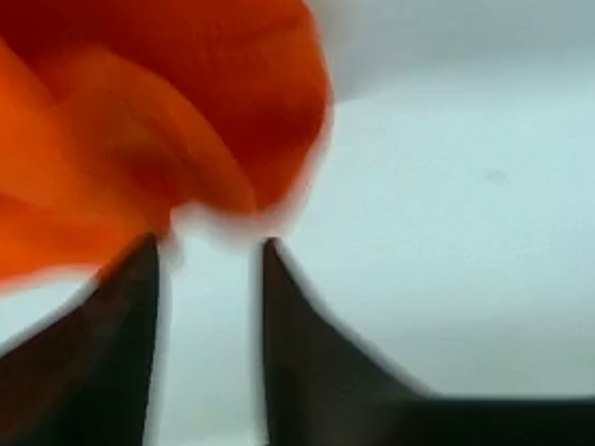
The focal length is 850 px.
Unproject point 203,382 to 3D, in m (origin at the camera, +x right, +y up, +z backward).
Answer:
(-0.032, -0.053, -0.290)

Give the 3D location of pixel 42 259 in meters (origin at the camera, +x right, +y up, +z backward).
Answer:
(-0.068, -0.010, -0.223)

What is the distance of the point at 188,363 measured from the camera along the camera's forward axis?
281mm

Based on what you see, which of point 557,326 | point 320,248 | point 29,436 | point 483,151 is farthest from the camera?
point 557,326

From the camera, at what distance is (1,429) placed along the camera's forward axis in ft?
0.24

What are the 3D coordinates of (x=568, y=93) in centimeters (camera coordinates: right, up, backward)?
(5.9, 2.9, -18.8)

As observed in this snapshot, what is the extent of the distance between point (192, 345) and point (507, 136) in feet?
0.41

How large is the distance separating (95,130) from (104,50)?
1.7 cm

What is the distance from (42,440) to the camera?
8.5 cm

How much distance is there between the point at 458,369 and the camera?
0.28 metres

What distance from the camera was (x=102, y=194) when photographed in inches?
7.09

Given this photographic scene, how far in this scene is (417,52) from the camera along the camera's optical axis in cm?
17.9

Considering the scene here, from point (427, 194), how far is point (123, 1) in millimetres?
92

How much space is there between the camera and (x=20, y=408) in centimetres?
8.1

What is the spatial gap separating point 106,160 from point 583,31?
4.02 inches

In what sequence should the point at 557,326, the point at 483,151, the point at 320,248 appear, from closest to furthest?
1. the point at 483,151
2. the point at 320,248
3. the point at 557,326

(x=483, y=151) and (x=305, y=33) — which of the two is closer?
(x=305, y=33)

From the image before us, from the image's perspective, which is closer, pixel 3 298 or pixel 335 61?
pixel 335 61

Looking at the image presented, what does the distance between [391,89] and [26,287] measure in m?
0.13

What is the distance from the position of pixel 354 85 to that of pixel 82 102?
0.06 m

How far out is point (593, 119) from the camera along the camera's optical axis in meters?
0.19

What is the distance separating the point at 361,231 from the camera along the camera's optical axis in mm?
226

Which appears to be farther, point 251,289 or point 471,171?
point 251,289
